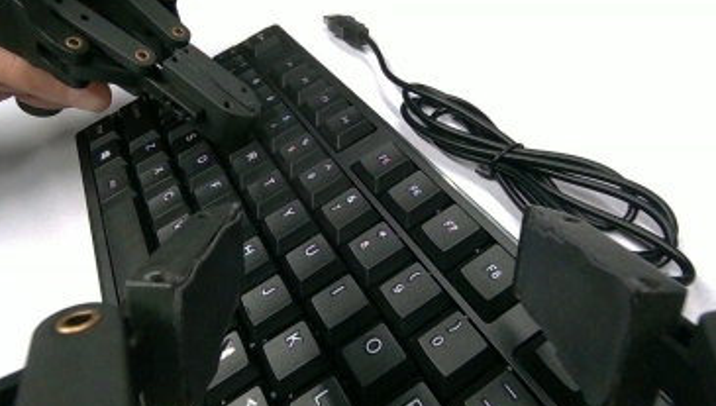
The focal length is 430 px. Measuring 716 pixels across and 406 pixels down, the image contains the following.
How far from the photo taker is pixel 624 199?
0.469ft

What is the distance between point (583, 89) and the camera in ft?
0.623

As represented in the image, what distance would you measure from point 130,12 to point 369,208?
0.135 meters

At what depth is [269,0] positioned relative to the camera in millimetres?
302

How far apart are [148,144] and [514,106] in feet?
0.557

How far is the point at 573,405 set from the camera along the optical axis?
101 mm

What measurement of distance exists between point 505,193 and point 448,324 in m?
0.068

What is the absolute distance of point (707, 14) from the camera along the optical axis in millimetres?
203

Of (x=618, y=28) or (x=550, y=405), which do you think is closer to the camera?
(x=550, y=405)

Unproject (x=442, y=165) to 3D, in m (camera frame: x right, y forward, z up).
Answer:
(0.035, 0.179, 0.016)

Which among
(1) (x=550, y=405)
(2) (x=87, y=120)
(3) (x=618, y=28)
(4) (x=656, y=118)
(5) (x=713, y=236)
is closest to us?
(1) (x=550, y=405)

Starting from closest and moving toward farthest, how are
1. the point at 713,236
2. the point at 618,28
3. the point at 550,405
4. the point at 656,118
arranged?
the point at 550,405
the point at 713,236
the point at 656,118
the point at 618,28

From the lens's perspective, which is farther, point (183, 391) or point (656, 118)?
point (656, 118)

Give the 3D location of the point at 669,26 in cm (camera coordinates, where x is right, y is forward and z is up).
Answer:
(14.5, 20.3, 8.2)

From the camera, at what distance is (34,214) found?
0.209 metres

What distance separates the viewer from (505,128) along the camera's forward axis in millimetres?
185

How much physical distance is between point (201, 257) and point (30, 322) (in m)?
0.153

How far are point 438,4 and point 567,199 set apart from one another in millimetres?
159

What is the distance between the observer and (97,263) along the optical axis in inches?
6.44

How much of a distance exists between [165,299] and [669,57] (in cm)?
22.3

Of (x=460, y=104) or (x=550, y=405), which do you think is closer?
(x=550, y=405)

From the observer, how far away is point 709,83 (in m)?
0.178

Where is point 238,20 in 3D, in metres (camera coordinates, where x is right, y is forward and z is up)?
(-0.084, 0.294, 0.128)
